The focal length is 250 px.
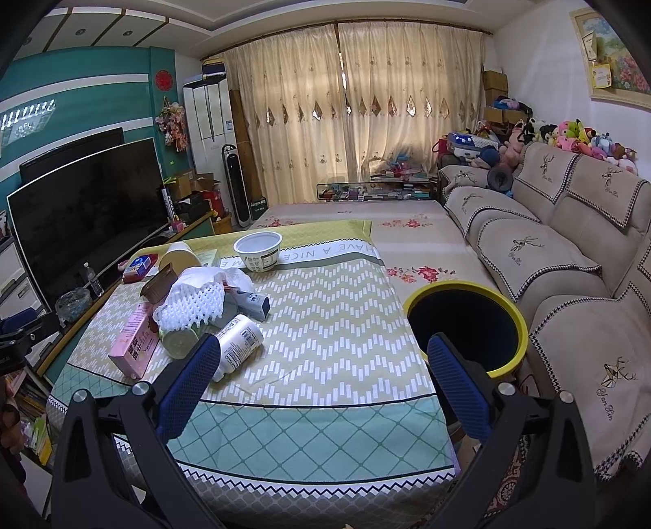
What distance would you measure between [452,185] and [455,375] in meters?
2.12

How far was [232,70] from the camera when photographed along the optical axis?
85.94 inches

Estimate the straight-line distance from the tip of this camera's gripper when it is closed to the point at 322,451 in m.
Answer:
0.14

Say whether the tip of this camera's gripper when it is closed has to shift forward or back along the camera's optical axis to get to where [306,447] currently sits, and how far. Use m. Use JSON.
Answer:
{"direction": "forward", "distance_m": 0.059}

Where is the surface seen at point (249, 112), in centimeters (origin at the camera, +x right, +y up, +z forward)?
(-88.2, 182.5, 247.9)

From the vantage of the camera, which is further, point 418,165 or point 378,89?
point 418,165

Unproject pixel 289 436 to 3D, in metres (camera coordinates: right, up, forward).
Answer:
(-0.033, -0.163, 0.199)

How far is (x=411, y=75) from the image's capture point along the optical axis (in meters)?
1.99

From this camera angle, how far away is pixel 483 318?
41.1 centimetres

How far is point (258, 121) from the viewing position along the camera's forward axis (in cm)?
252.8

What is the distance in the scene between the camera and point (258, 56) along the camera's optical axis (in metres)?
2.08

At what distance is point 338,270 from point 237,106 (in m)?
2.87

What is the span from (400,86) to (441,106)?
0.50m

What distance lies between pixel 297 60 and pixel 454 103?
1.80 metres

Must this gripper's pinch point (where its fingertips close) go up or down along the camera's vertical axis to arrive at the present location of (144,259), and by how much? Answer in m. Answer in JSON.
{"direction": "up", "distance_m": 0.054}

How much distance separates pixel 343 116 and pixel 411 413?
9.544ft

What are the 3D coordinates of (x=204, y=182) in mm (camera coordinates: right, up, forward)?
(-1172, 832, 2183)

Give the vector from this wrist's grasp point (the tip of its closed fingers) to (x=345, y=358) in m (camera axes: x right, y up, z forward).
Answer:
(0.024, -0.071, 0.150)

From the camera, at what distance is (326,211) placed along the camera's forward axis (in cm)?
229.9

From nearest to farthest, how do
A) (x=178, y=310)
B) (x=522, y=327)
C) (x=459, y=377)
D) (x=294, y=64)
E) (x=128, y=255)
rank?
(x=459, y=377) < (x=178, y=310) < (x=522, y=327) < (x=128, y=255) < (x=294, y=64)

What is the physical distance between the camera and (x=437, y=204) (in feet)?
7.25

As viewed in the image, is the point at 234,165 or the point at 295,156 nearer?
the point at 234,165

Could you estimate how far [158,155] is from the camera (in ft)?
6.22

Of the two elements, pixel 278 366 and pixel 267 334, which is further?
pixel 267 334

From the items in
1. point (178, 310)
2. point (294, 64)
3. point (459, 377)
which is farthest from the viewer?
point (294, 64)

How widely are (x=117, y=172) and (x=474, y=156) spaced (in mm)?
2963

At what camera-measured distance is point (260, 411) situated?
0.22m
